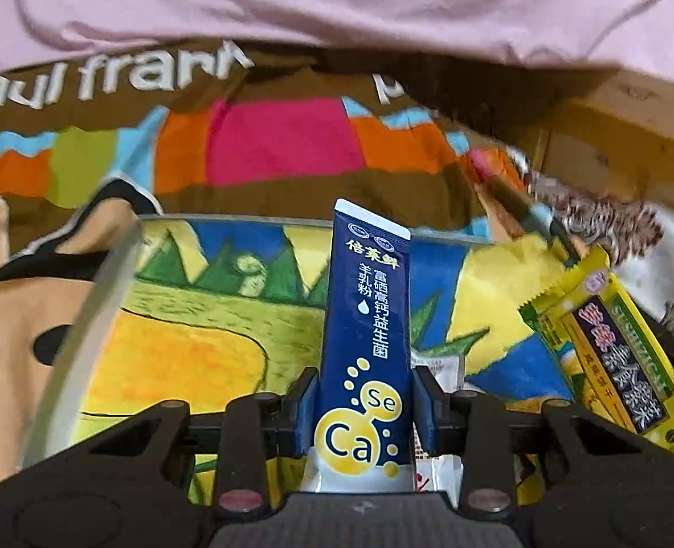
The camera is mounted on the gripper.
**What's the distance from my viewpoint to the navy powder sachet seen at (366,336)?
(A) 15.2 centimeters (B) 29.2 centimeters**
A

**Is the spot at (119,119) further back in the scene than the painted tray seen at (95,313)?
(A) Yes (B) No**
A

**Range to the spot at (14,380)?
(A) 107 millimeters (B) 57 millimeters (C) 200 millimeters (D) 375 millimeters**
C

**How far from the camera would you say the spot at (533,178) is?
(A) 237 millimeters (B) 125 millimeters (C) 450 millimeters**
C

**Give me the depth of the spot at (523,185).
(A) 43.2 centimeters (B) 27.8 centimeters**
A

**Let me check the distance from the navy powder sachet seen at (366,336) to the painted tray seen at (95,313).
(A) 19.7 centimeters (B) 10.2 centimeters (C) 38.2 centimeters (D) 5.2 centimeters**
A

